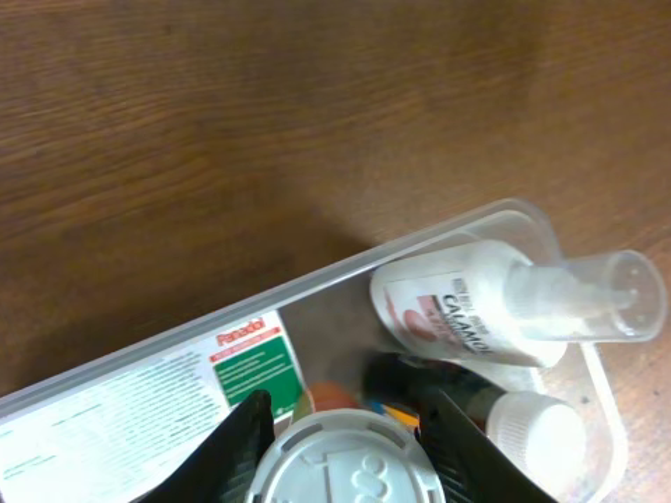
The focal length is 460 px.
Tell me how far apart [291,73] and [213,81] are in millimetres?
46

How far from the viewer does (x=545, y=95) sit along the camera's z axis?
1.124 feet

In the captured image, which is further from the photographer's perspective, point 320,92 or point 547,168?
point 547,168

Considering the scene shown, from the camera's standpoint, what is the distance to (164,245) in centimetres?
22.9

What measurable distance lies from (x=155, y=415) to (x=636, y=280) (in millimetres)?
186

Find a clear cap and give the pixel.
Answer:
(601,298)

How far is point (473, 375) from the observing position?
7.65 inches

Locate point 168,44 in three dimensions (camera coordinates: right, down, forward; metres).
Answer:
(-0.088, -0.110, 0.242)

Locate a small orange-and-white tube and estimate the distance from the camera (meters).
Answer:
(343, 468), 0.081 meters

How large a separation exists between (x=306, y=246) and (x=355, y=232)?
0.104 feet

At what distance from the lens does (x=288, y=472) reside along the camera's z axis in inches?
3.17

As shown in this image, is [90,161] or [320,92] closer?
[90,161]

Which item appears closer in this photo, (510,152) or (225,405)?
(225,405)

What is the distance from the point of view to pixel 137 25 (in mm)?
237

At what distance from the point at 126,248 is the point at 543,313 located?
188 millimetres

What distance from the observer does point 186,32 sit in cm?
24.6

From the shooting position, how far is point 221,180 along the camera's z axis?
243 millimetres

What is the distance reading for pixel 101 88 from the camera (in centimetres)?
22.8

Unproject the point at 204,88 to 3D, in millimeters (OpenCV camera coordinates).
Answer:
(-70, -88, 247)
